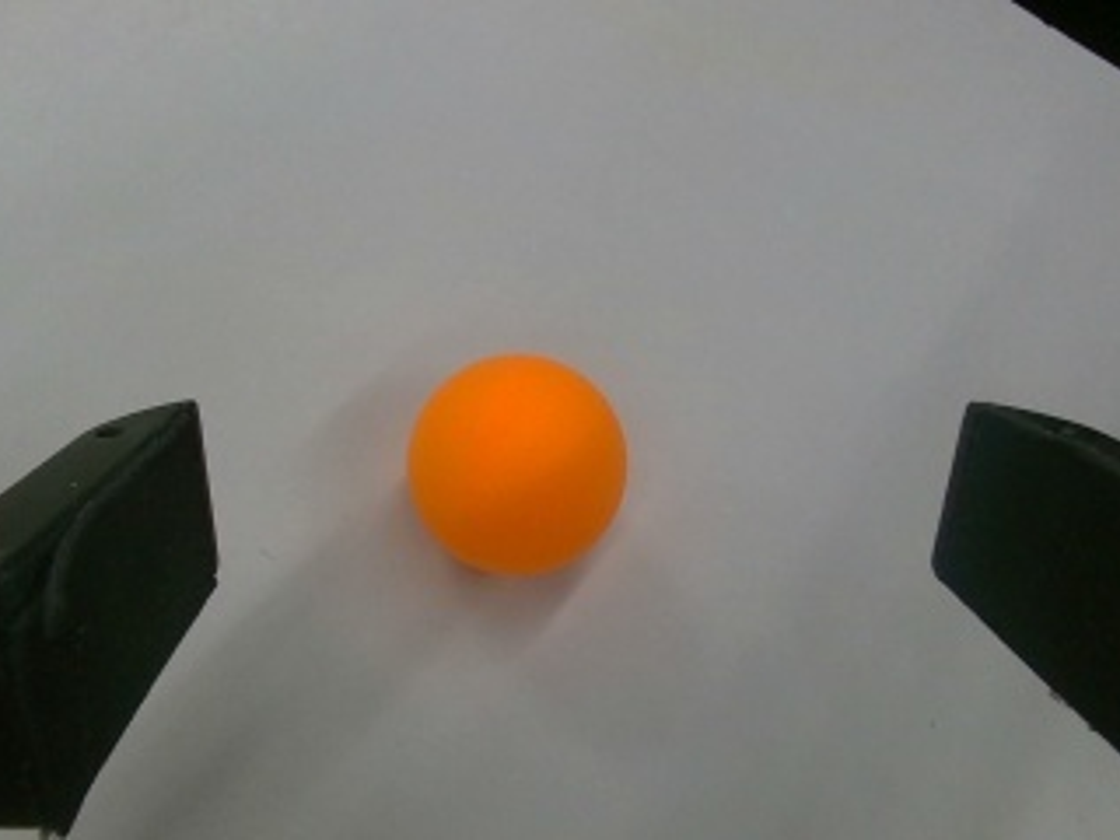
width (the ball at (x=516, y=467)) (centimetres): 3.9
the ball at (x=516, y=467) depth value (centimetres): 12.9
